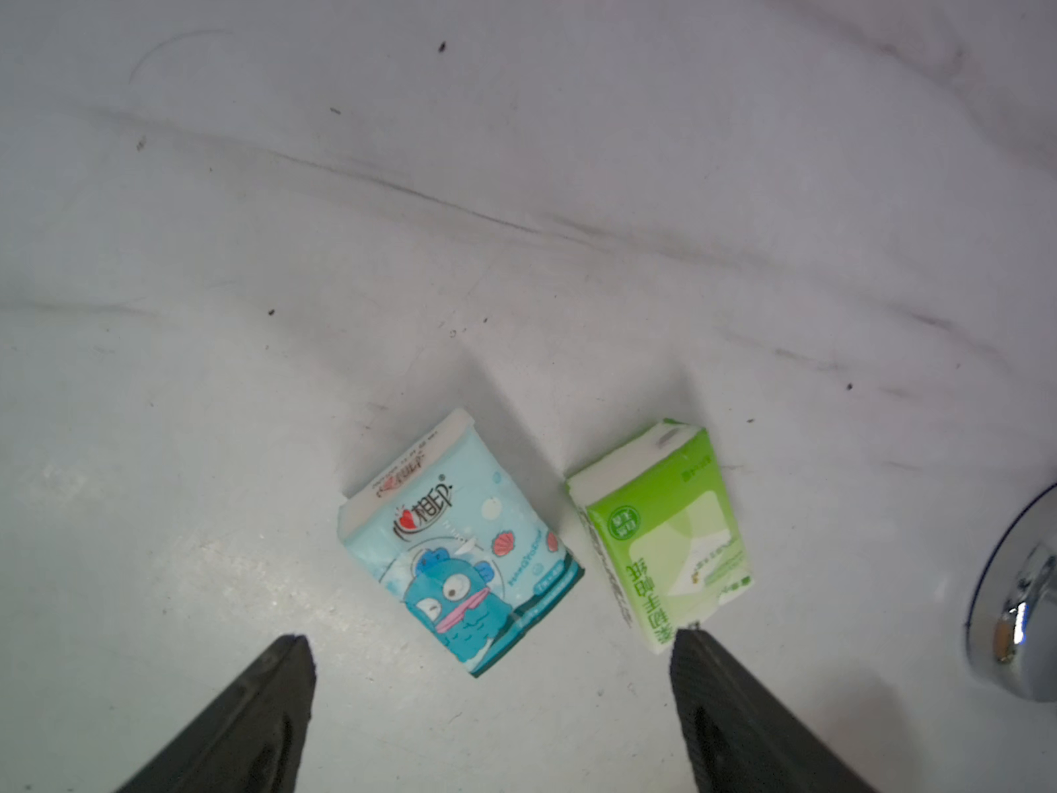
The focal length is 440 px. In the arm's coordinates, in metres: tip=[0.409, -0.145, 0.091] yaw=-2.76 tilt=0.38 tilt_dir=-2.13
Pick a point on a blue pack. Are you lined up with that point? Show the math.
Blue pack: at (442, 530)
Going straight down, the gripper lands at: (427, 535)
Gap right in the picture ≈ 0.004 m
Gap up in the picture ≈ 0.000 m
Picture right, in the arm's axes = (cos(yaw), sin(yaw)) = (cos(-2.76), sin(-2.76)) = (-0.928, -0.372)
Picture up, in the arm's axes = (-sin(yaw), cos(yaw)) = (0.372, -0.928)
Move = gap right × picture right + gap up × picture up = 0.004 × (-0.928, -0.372) + 0.000 × (0.372, -0.928) = (-0.004, -0.001) m
Goal = tip + move = (0.409, -0.145) + (-0.004, -0.001) = (0.405, -0.146) m
Distance to move = √((-0.004)² + (-0.001)²) = 0.004 m
Lined up (within 0.02 m)? 0.004 < 0.02, so yes
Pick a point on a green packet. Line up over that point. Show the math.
Green packet: at (649, 497)
Going straight down, the gripper lands at: (427, 535)
Gap right in the picture ≈ 0.080 m
Gap up in the picture ≈ 0.000 m
Picture right, in the arm's axes = (cos(yaw), sin(yaw)) = (cos(-2.76), sin(-2.76)) = (-0.928, -0.372)
Picture up, in the arm's axes = (-sin(yaw), cos(yaw)) = (0.372, -0.928)
Move = gap right × picture right + gap up × picture up = 0.080 × (-0.928, -0.372) + 0.000 × (0.372, -0.928) = (-0.074, -0.030) m
Goal = tip + move = (0.409, -0.145) + (-0.074, -0.030) = (0.335, -0.175) m
Distance to move = √((-0.074)² + (-0.030)²) = 0.080 m
Lined up before moving (within 0.02 m)? 0.080 ≥ 0.02, so no
